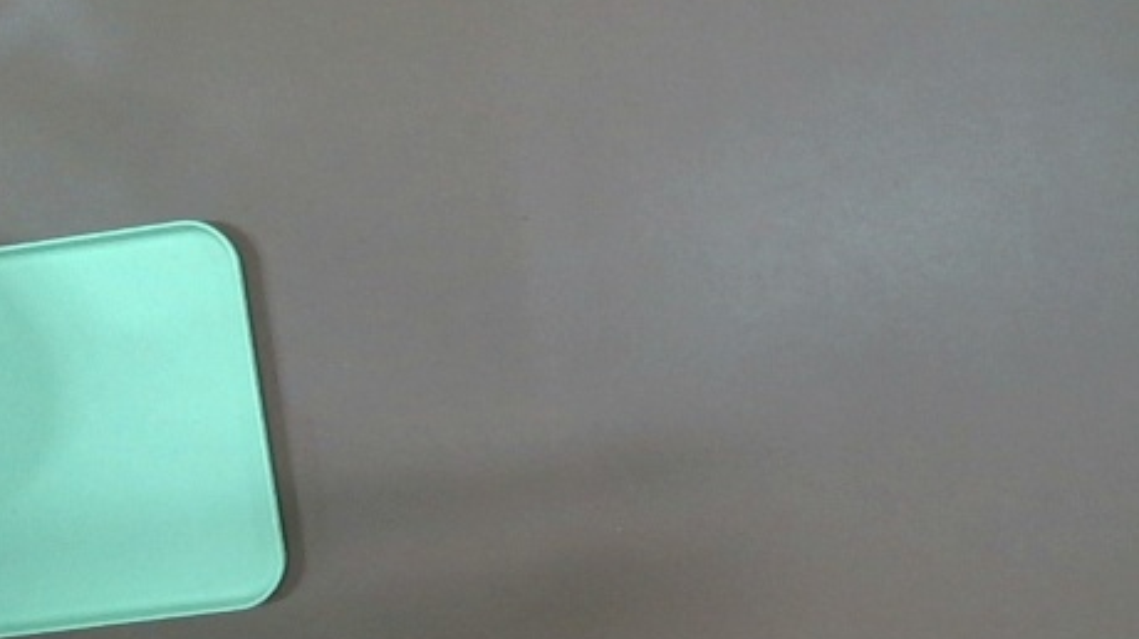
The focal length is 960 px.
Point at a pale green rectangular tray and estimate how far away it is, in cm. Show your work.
Position in the image: (73, 461)
Edges: (35, 242), (81, 626)
Size in the image = sqrt((81 - 35)^2 + (626 - 242)^2) = 387 px
True size: about 26.7 cm
Depth = focal length * true size / size in the image = 960 * 26.7 / 387 = 66.2 cm
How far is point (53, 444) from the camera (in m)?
0.654
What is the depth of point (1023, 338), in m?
0.622
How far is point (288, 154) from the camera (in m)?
0.640
